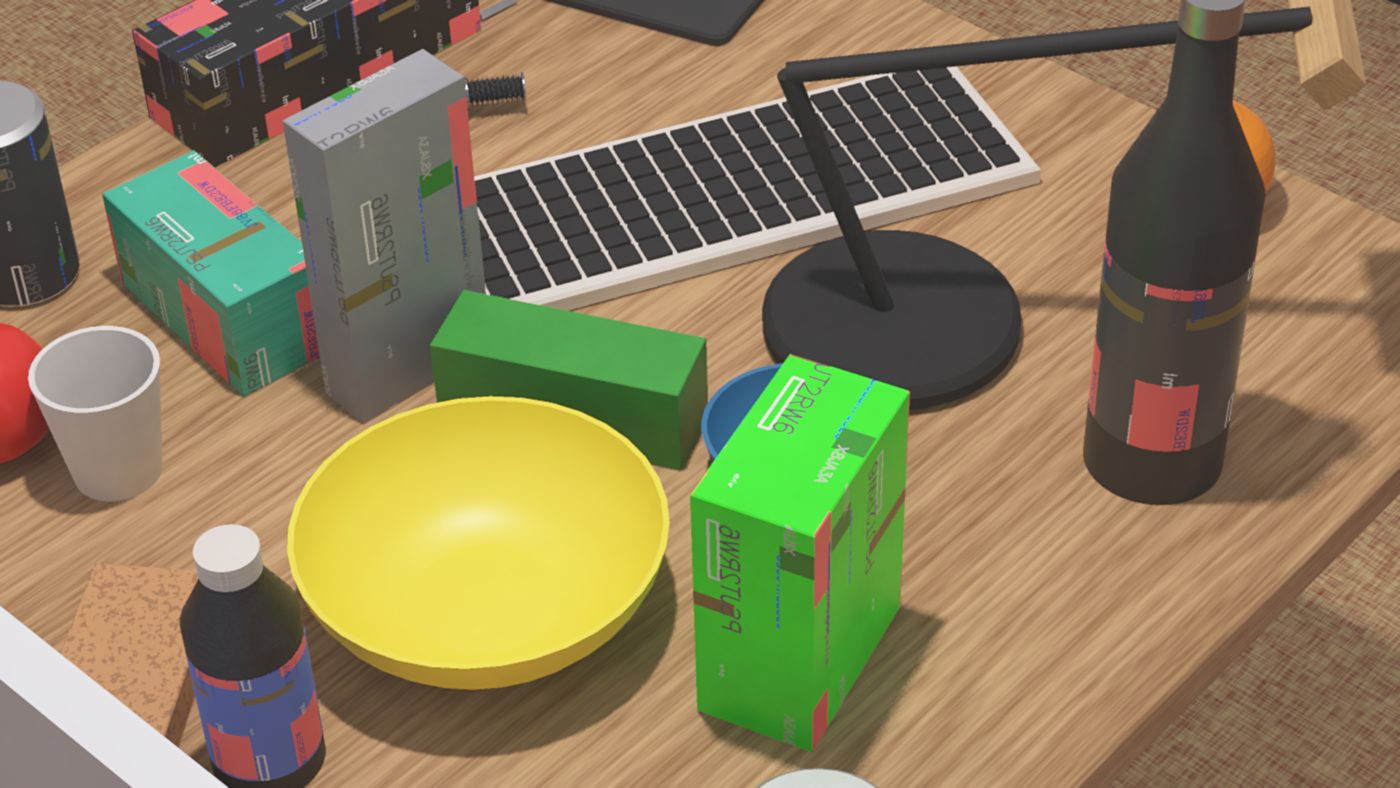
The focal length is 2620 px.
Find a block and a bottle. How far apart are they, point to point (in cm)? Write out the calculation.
Block: pixel (577, 369), depth: about 141.2 cm
Bottle: pixel (1176, 277), depth: about 129.9 cm
Gap across the image: about 30.5 cm
Depth gap = 141.2 - 129.9 = 11.3 cm
Total distance = sqrt(gap across the image^2 + depth gap^2) = sqrt(30.5^2 + 11.3^2) = 32.5 cm
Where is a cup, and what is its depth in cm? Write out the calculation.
Position in the image: (108, 434)
Opposite edges: (93, 327), (98, 499)
Size in the image = sqrt((98 - 93)^2 + (499 - 327)^2) = 172 px
True size: about 9.3 cm
Distance from the camera = focal length * true size / size in the image = 2620 * 9.3 / 172 = 141.7 cm
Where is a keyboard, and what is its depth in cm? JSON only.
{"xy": [738, 188], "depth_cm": 159.4}
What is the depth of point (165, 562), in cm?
139.0
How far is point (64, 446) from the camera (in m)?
1.397
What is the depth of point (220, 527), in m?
1.201
